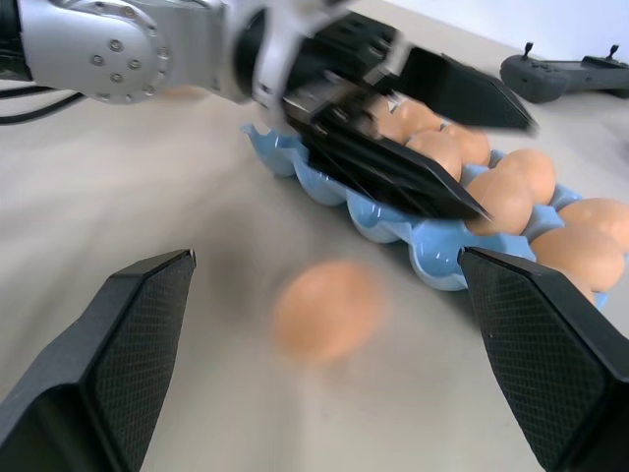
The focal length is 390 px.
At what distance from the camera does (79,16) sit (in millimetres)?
156

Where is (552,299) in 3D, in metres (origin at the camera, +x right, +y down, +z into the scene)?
(0.043, 0.012, 0.069)

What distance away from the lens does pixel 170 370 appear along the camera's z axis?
0.275 ft

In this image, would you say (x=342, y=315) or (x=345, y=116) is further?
(x=342, y=315)

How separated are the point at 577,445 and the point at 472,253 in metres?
0.046

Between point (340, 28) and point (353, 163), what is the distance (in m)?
0.067

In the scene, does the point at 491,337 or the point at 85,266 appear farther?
the point at 85,266

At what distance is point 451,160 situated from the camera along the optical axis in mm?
253

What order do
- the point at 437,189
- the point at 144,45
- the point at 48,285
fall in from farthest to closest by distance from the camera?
the point at 48,285 → the point at 144,45 → the point at 437,189

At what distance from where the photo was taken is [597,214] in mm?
242

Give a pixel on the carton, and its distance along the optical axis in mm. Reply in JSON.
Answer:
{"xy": [440, 252], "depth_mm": 234}

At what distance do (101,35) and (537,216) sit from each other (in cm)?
25.5

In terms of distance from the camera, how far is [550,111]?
477mm

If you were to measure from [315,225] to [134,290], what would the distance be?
18.9 centimetres

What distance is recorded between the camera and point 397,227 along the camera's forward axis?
0.216 m

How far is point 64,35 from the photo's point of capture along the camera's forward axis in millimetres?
157

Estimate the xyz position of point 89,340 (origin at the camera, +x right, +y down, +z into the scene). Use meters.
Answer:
(-0.035, 0.017, 0.060)

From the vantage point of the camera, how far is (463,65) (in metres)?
0.192
